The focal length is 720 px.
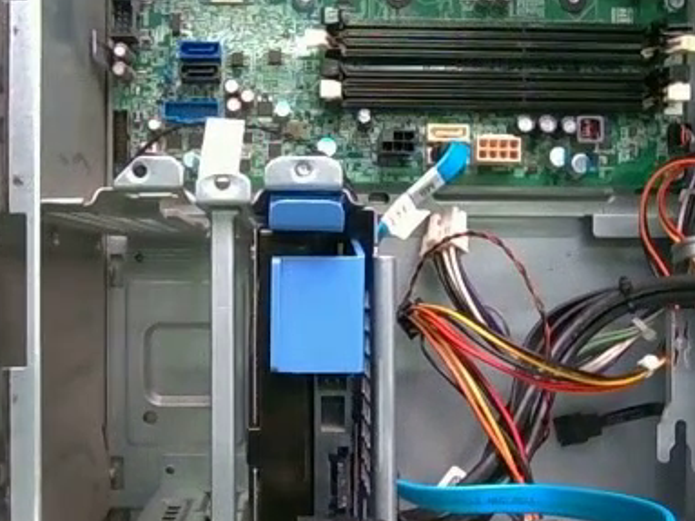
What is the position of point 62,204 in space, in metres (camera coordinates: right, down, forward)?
(-0.064, -0.013, 0.157)

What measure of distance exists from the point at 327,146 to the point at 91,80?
0.096 meters

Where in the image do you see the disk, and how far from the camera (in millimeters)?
[316, 305], 160 millimeters

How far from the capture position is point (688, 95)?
0.292m

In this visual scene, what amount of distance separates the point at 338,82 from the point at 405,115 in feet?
0.119

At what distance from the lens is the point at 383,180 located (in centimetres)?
30.4

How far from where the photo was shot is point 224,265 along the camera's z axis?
16.1 centimetres

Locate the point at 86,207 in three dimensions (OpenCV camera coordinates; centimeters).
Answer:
(-6.1, -1.2, 16.3)

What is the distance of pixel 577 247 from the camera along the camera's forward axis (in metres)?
0.321

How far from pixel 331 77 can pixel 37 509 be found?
19.5cm

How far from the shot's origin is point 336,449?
165 millimetres

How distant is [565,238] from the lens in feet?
1.050

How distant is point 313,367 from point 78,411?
0.137 metres

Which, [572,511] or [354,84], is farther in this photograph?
[354,84]

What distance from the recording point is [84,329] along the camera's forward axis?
0.268 meters

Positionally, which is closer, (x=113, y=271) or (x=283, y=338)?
(x=283, y=338)

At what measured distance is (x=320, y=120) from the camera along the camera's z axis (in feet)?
0.983

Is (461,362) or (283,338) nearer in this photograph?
(283,338)
